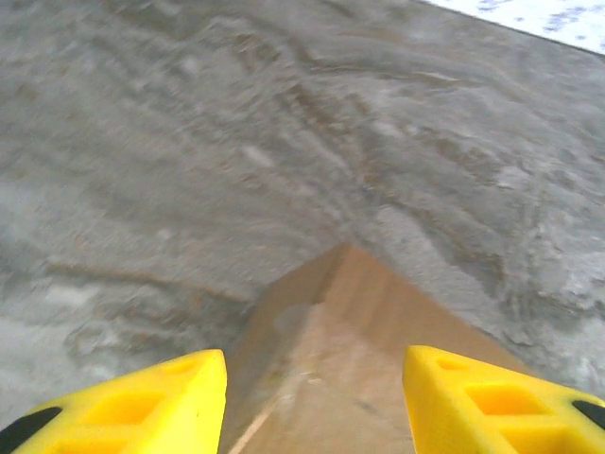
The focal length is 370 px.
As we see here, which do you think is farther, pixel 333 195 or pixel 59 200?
pixel 333 195

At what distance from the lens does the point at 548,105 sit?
1.682ft

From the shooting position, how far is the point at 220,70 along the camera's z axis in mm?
372

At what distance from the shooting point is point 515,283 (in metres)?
0.420

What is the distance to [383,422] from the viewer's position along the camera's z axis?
166mm

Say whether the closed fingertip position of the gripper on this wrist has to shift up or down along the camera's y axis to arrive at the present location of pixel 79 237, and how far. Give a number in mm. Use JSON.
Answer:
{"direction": "up", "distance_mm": 27}

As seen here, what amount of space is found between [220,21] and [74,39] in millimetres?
140

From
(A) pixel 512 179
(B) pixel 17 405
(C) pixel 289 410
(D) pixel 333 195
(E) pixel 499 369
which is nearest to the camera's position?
(E) pixel 499 369

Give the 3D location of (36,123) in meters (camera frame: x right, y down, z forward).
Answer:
(-0.228, -0.088, 0.309)

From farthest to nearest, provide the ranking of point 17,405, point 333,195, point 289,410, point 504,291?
point 504,291
point 333,195
point 17,405
point 289,410

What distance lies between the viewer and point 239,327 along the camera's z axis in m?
0.319

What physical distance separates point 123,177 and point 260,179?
0.395ft

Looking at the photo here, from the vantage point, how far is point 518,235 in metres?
0.439

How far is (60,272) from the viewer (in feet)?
0.944

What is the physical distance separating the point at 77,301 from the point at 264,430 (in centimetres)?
21.4

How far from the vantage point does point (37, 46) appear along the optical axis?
32.4cm

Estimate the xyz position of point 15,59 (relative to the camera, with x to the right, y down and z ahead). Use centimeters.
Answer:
(-25.1, -14.5, 31.6)

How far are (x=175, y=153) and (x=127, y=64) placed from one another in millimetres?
98

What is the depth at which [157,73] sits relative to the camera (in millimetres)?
352

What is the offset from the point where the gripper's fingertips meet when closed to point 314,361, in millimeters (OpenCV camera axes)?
(2, 24, 69)

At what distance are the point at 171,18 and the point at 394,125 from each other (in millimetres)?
260

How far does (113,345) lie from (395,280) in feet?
0.748

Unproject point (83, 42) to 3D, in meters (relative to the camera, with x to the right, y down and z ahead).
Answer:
(-0.206, -0.171, 0.337)

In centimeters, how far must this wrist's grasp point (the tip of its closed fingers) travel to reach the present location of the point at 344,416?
8.4

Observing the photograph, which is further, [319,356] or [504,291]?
[504,291]

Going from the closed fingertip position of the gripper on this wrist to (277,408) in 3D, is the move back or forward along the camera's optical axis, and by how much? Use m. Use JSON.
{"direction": "forward", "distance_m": 0.060}

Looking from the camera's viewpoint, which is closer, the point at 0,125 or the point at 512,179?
the point at 0,125
